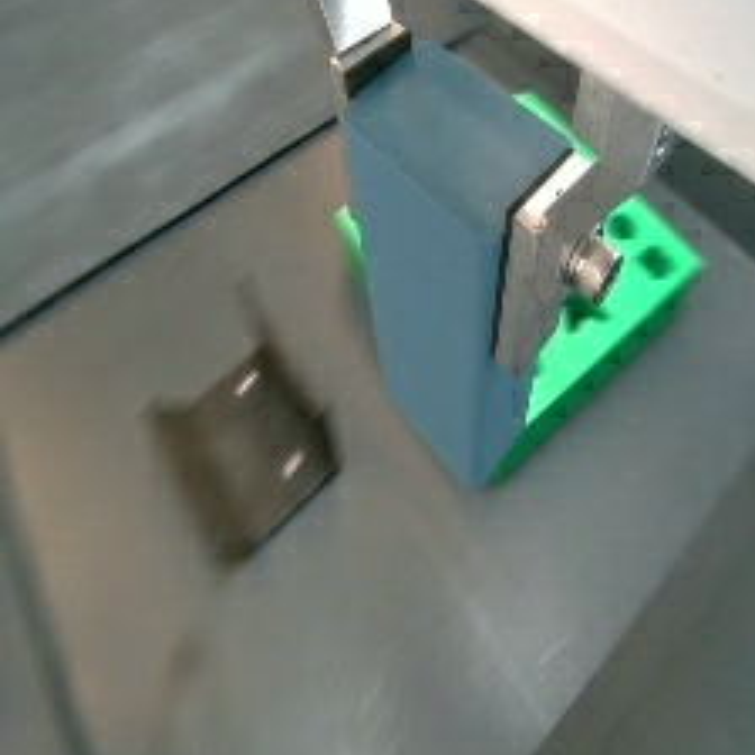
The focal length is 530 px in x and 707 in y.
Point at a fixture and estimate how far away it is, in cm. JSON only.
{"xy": [251, 443], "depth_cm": 43.6}
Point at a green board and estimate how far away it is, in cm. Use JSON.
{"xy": [621, 301], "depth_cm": 43.5}
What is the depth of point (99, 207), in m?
0.52
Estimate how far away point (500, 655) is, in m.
0.37
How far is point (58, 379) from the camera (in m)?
0.47
